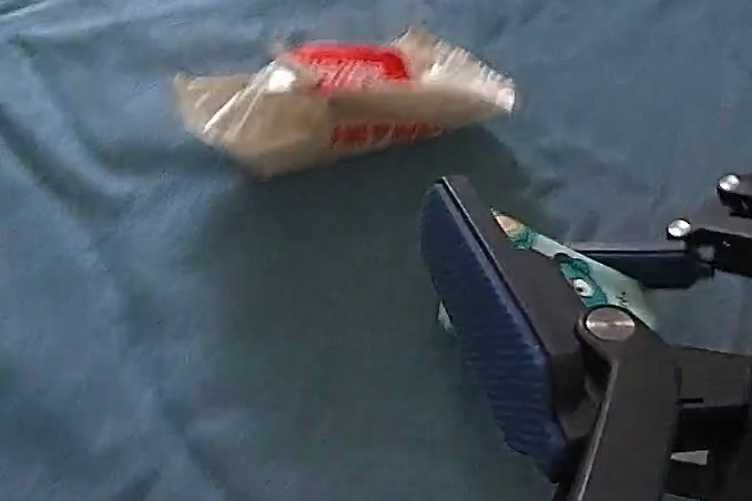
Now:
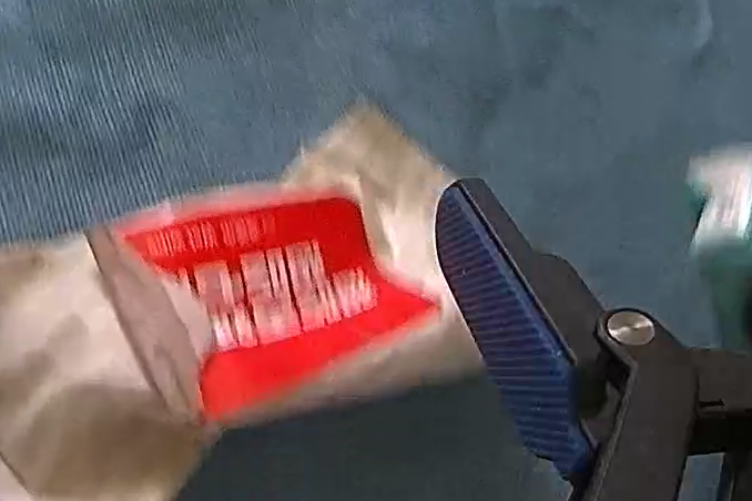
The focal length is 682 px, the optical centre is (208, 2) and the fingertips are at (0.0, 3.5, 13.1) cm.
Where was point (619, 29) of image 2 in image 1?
out of view
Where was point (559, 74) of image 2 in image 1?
[544, 14]
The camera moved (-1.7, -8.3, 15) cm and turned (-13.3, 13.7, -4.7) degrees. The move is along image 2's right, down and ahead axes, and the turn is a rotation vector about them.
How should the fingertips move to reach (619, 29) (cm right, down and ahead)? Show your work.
Match in image 1: out of view, so can't triangulate
Depth by eye: about 21.1 cm
Right of the camera: about 14.6 cm
Down from the camera: about 1.0 cm
From the fingertips = (right, down, depth) - fingertips = (14.6, 1.0, 21.1) - (0.0, 3.5, 13.1) = (14.6, -2.5, 8.0) cm
Between the fingers? no
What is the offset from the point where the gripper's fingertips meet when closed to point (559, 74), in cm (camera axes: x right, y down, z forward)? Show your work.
Match in image 1: (544, 14)
Lens distortion: large, but it mostly cancels out here
Corrected for the turn = (544, 14) rotated by (13.3, -13.7, 4.7) degrees = (368, -122)
Shift in y = -122 - 74 = -196 px
Pixels from centre = -122 - 2 = -124 px
Depth = (focal length * move down - pixels from centre * move ahead) / shift = (682 * (-8.3) - (-124) * 15) / (-196) = (-5660.6 - (-1860)) / (-196) = -3800.6 / (-196) = 19.4 cm
Right of the camera: about 11.1 cm
Down from the camera: about 2.3 cm
From the fingertips = (right, down, depth) - fingertips = (11.1, 2.3, 19.4) - (0.0, 3.5, 13.1) = (11.1, -1.2, 6.3) cm
Between the fingers? no
